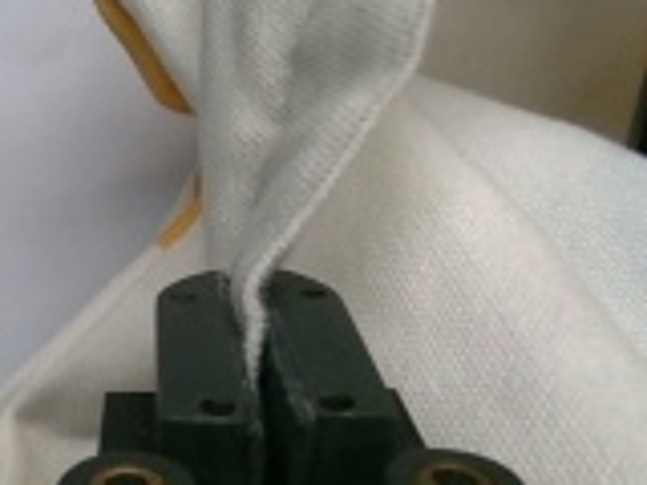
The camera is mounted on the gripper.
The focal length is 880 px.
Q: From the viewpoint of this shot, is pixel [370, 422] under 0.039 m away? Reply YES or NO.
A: NO
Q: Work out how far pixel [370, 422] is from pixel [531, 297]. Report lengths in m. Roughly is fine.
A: 0.03 m
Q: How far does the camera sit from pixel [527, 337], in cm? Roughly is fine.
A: 10 cm
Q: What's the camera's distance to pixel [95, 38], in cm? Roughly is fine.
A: 21 cm
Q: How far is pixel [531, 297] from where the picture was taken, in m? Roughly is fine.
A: 0.10 m
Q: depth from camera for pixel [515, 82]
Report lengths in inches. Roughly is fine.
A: 8 in
